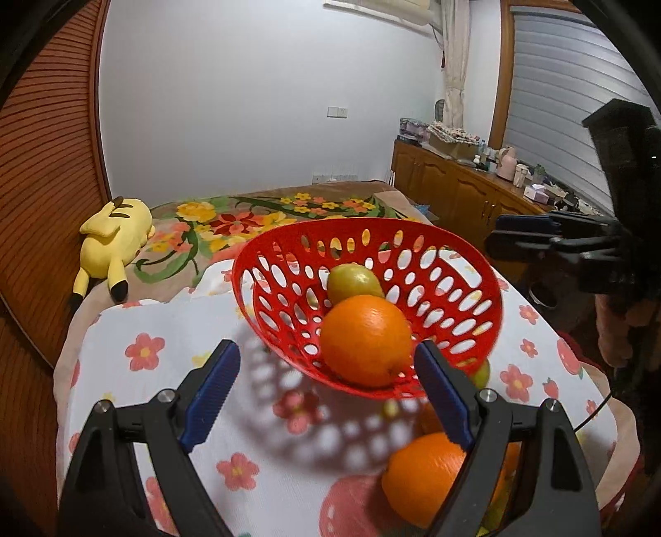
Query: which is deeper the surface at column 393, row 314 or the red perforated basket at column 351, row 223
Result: the red perforated basket at column 351, row 223
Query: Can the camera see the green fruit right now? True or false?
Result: true
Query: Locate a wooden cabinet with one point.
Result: column 455, row 194
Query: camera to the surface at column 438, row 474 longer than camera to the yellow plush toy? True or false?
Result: false
